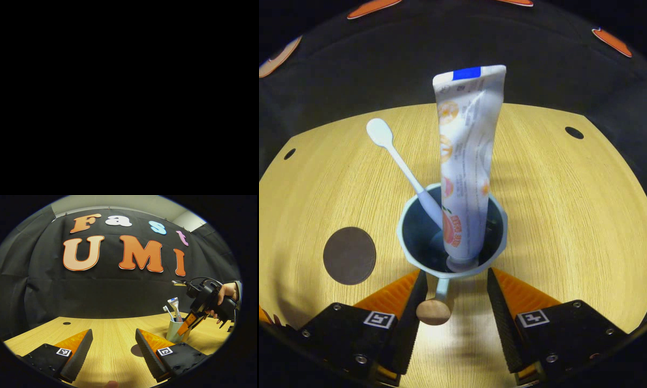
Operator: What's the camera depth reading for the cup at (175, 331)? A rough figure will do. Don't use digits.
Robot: Two hundred fifty-nine millimetres
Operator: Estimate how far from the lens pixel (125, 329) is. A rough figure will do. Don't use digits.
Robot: Four hundred eleven millimetres
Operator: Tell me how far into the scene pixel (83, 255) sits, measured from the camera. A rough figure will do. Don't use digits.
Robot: Four hundred sixty-one millimetres
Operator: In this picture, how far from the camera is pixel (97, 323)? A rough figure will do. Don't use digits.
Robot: Four hundred fifty-nine millimetres
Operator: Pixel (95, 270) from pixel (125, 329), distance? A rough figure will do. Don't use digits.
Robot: Four hundred forty millimetres
